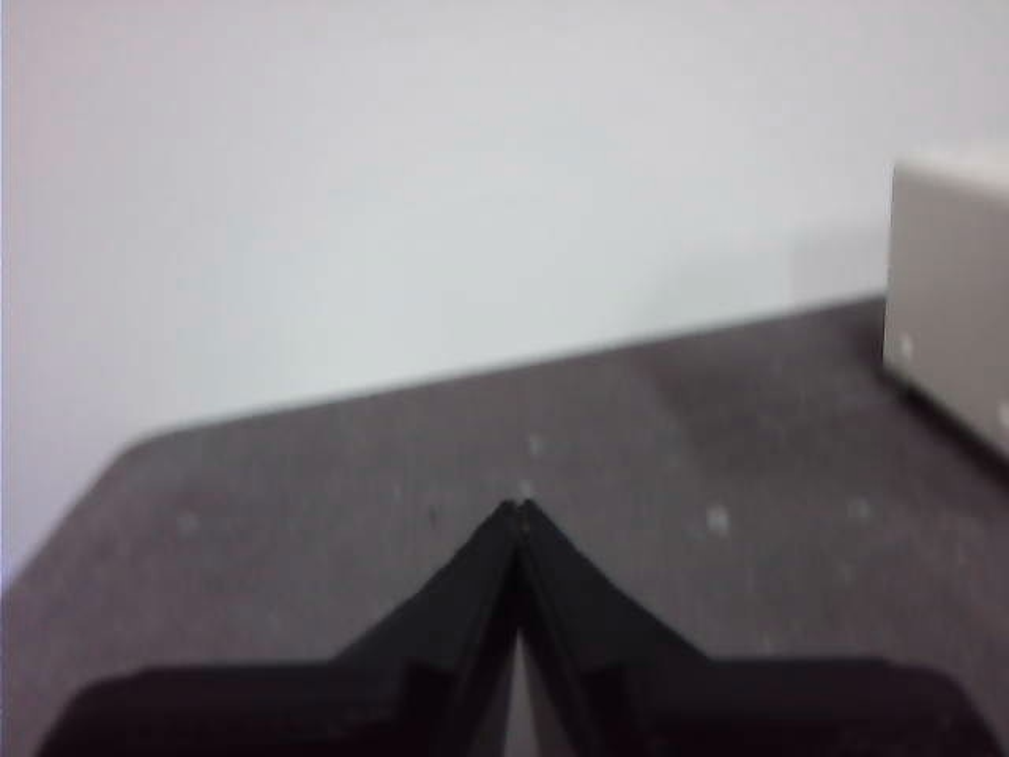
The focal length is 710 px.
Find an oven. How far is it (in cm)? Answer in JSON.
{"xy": [953, 302], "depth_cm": 48.5}
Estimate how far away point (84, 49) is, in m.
0.632
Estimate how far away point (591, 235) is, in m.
0.755
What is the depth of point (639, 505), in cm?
52.7
